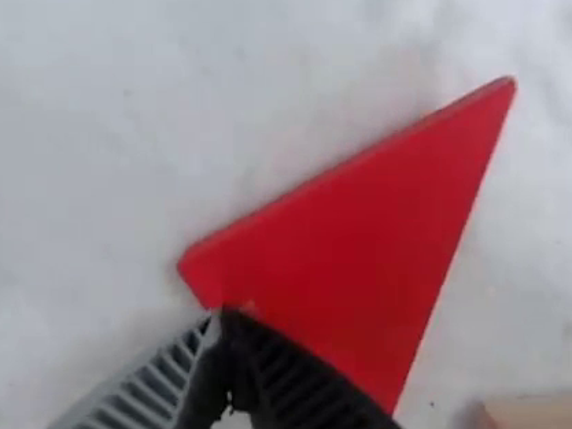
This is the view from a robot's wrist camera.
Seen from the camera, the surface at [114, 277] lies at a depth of 11.6 cm.
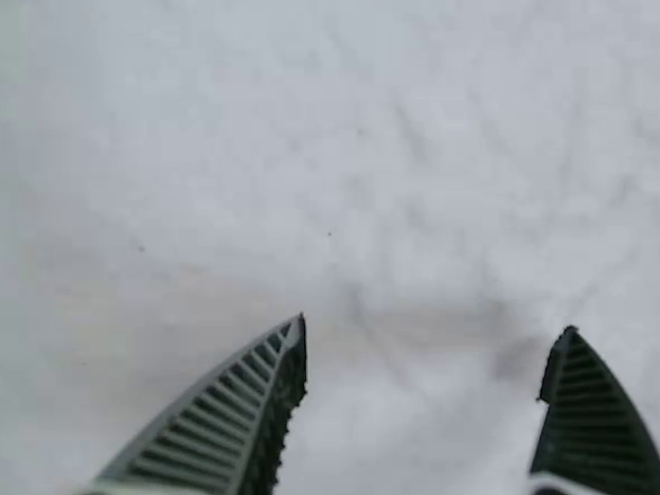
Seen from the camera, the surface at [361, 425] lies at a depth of 13.9 cm.
